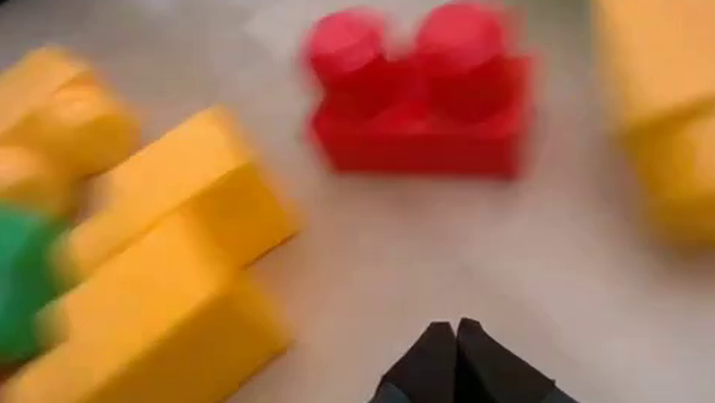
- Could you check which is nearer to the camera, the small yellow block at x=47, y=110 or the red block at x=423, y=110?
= red block
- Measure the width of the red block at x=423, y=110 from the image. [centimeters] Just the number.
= 3.8
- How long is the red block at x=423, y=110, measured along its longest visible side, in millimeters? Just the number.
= 55
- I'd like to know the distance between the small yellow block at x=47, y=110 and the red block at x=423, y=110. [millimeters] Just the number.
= 138
